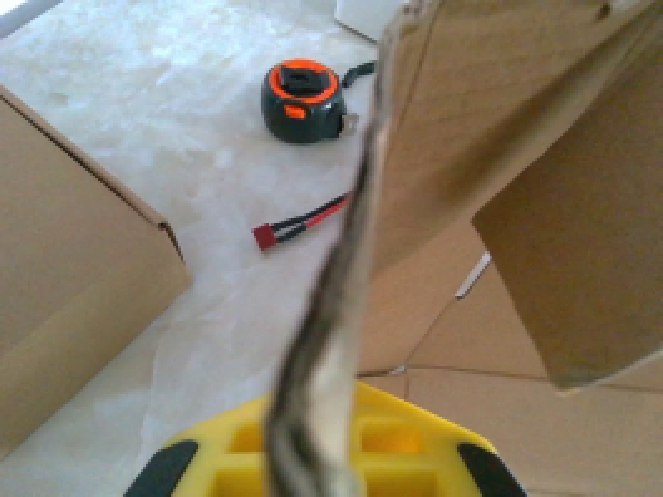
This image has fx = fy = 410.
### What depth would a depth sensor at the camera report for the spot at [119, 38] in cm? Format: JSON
{"estimate_cm": 32.7}

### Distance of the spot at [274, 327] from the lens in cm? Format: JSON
{"estimate_cm": 21.7}

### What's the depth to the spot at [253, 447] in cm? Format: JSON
{"estimate_cm": 7.2}

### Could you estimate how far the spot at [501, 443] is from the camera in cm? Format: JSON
{"estimate_cm": 18.1}

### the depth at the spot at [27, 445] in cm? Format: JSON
{"estimate_cm": 18.0}

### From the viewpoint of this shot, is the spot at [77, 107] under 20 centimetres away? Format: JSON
{"estimate": false}

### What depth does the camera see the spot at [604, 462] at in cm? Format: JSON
{"estimate_cm": 18.2}

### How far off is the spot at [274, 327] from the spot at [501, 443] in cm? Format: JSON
{"estimate_cm": 12.1}

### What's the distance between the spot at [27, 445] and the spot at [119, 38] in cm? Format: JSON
{"estimate_cm": 30.0}

